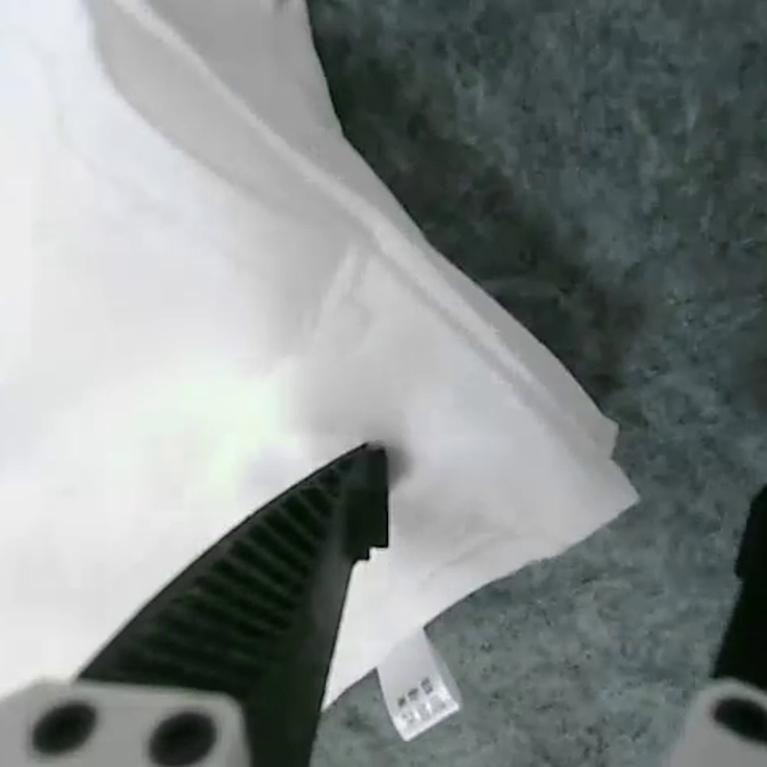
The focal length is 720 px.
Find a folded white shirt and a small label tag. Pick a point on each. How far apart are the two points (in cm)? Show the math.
Folded white shirt: pixel (119, 320), depth ≈ 12.9 cm
Small label tag: pixel (414, 694), depth ≈ 14.7 cm
Offset across the image ≈ 9.1 cm
Depth offset = 14.7 - 12.9 = 1.8 cm
Total distance = sqrt(offset across the image^2 + depth offset^2) = sqrt(9.1^2 + 1.8^2) = 9.3 cm
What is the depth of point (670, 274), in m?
0.119
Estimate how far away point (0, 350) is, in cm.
13.5
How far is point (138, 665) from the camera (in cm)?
8.3
